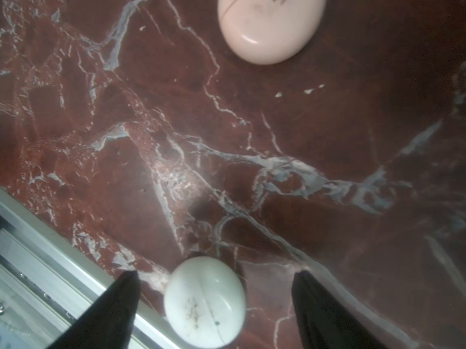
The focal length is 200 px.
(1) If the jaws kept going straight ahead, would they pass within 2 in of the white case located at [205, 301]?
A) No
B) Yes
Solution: B)
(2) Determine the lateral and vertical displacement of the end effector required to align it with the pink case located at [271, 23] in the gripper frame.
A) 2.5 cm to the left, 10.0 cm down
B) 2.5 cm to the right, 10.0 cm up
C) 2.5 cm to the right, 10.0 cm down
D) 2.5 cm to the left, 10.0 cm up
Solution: B)
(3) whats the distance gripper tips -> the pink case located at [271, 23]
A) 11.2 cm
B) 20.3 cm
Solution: A)
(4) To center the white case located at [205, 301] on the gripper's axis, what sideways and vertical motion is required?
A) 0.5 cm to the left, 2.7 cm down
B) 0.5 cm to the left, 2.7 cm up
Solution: A)
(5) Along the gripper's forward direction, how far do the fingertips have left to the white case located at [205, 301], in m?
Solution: 0.007 m
